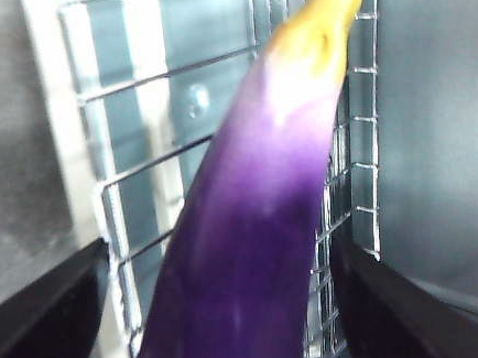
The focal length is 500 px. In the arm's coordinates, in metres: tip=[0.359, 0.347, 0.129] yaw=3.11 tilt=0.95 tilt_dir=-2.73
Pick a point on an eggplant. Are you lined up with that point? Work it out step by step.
Eggplant: at (224, 331)
Spot straight below the gripper: (223, 253)
Offset right in the image ≈ -0.021 m
Offset up in the image ≈ -0.009 m
Image right, in the arm's axes = (cos(yaw), sin(yaw)) = (cos(3.11), sin(3.11)) = (-1.000, 0.032)
Image up, in the arm's axes = (-sin(yaw), cos(yaw)) = (-0.032, -1.000)
Move = offset right · image right + offset up · image up = -0.021 · (-1.000, 0.032) + (-0.009) · (-0.032, -1.000) = (0.021, 0.008) m
Goal = tip + move = (0.359, 0.347) + (0.021, 0.008) = (0.380, 0.355) m
Distance to move = √(0.021² + 0.008²) = 0.022 m
Lined up (within 0.02 m)? 0.022 ≥ 0.02, so no
